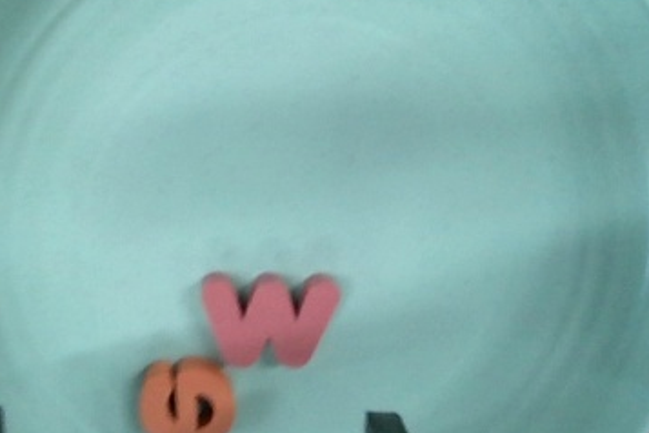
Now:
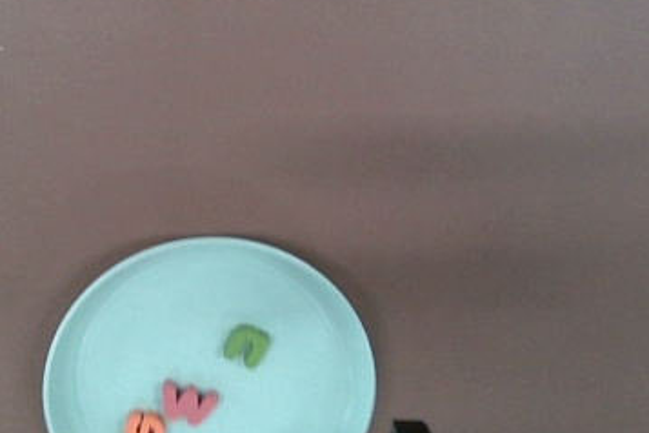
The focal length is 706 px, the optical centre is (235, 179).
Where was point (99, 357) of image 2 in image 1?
[35, 256]
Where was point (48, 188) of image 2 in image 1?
out of view
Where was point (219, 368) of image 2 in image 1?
[320, 217]
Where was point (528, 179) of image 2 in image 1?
out of view
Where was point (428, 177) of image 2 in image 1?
out of view
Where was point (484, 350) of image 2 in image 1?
out of view
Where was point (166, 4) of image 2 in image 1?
out of view
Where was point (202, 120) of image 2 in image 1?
out of view
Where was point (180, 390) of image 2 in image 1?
[245, 291]
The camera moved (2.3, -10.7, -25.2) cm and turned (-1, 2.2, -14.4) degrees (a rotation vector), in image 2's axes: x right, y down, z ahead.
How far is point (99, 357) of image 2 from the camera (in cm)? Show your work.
Match in image 1: (35, 256)
Lens distortion: small
Corrected for the turn = (35, 256) rotated by (1, -2.2, 14.4) degrees = (-6, 188)
Parallax in y = 188 - 357 = -169 px
Pixels from centre = 188 - 179 = 9 px
Depth = (focal length * move down - pixels from centre * move ahead) / parallax = (706 * (-10.7) - 9 * (-25.2)) / (-169) = (-7554.2 - (-226.8)) / (-169) = -7327.4 / (-169) = 43.4 cm
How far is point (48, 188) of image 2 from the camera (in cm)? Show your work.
Match in image 1: out of view, so can't triangulate
Depth ~ 41.3 cm
